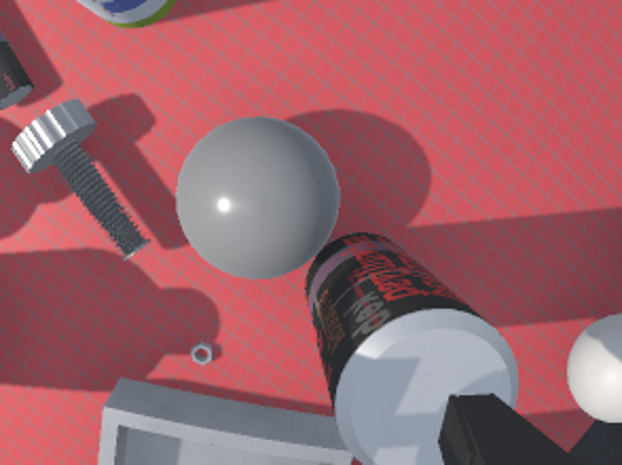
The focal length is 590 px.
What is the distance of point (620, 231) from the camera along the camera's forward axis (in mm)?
292

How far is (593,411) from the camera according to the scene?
0.866 feet

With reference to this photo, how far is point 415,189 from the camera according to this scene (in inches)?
11.00

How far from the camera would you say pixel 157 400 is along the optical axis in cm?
27.0

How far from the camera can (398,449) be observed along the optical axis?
15.5 centimetres

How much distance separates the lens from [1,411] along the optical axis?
28.3 centimetres
